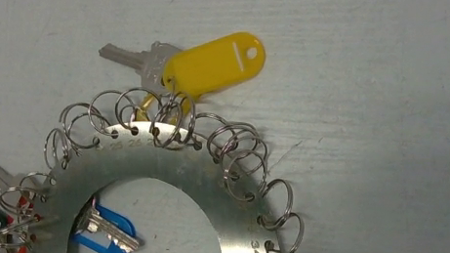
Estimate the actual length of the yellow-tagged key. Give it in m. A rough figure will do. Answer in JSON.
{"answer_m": 0.05}
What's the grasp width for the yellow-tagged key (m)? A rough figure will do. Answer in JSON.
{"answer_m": 0.02}
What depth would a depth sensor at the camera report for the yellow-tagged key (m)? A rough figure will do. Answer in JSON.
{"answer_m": 0.17}
